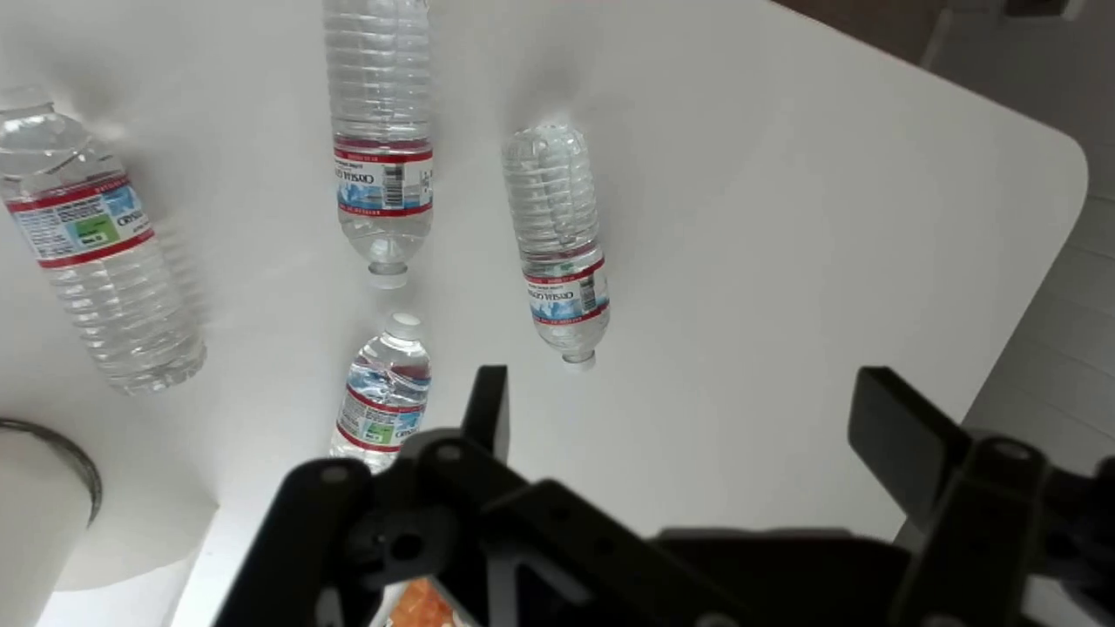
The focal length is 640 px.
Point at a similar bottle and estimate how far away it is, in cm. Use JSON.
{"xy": [547, 175], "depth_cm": 44.5}
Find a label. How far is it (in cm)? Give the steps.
Pixel: (83, 225)
Endpoints: (73, 190), (89, 260)
Size in pixels = sqrt((89 - 73)**2 + (260 - 190)**2) = 72 px
Physical size ~ 4.2 cm
Distance from the camera = focal length * physical size / size in pixels = 640 * 4.2 / 72 = 37.3 cm
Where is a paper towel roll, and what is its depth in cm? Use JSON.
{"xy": [44, 490], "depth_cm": 45.7}
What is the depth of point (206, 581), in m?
0.565
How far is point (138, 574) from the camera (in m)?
0.544
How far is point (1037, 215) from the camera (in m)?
0.645
